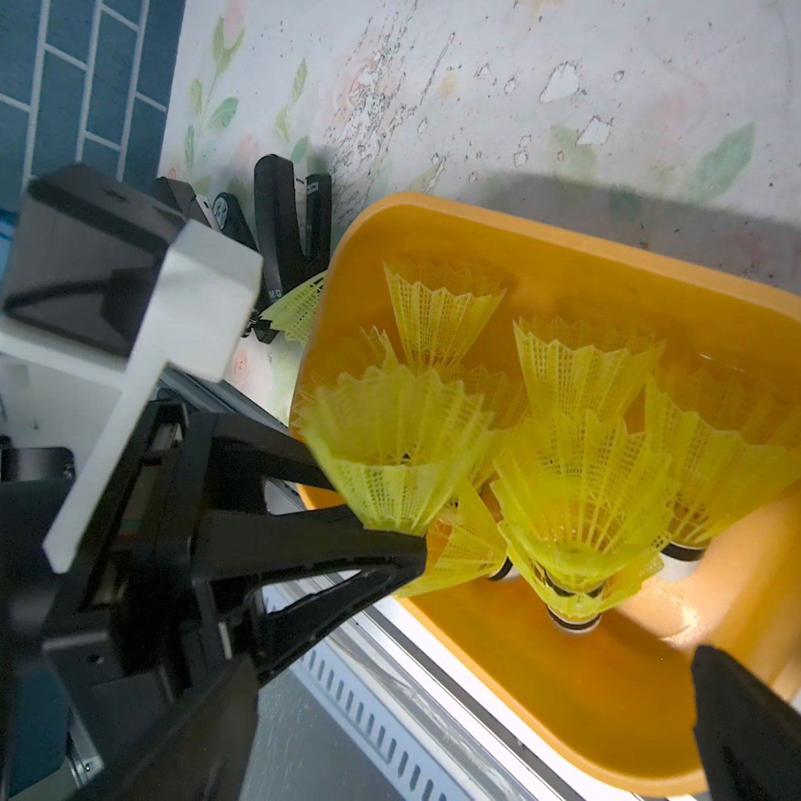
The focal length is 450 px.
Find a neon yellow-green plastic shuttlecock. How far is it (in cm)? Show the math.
Position in the image: (585, 365)
Edges: (521, 366), (648, 372)
Size in the image = sqrt((648 - 521)**2 + (372 - 366)**2) = 127 px
True size ~ 4.8 cm
Distance from the camera = focal length * true size / size in the image = 450 * 4.8 / 127 = 17.0 cm
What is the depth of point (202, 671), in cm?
13.4
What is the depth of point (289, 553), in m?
0.137
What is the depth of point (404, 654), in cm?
29.5
